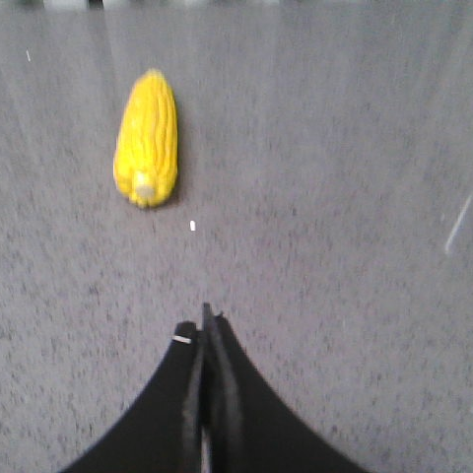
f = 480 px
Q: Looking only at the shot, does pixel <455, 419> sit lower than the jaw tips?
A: yep
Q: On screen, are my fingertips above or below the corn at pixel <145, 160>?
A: below
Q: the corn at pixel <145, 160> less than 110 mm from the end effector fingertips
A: nope
